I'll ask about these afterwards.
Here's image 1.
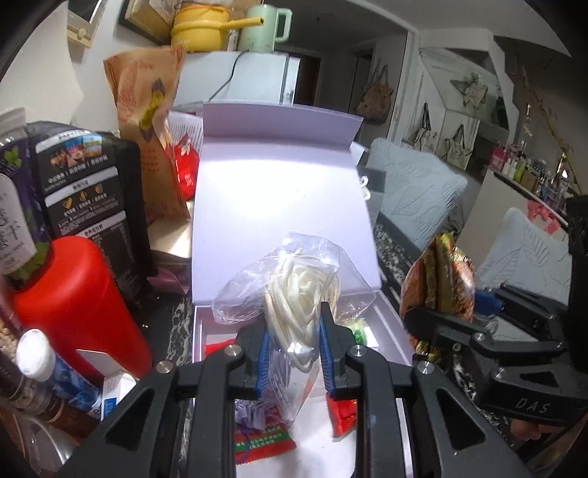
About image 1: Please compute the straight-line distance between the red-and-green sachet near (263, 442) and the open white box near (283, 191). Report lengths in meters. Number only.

0.273

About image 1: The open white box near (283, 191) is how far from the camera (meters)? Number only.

0.270

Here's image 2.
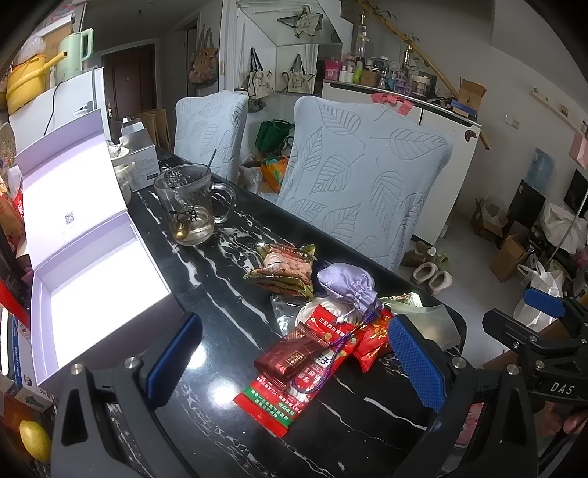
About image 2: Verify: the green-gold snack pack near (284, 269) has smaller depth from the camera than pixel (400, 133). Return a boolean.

true

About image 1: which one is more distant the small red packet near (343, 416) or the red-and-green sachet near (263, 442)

small red packet

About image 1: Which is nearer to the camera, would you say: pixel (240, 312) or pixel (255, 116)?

pixel (240, 312)

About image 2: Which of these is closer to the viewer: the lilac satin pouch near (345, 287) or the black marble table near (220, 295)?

lilac satin pouch

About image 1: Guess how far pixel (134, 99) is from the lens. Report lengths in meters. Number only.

0.150

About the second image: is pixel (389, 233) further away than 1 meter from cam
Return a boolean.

false

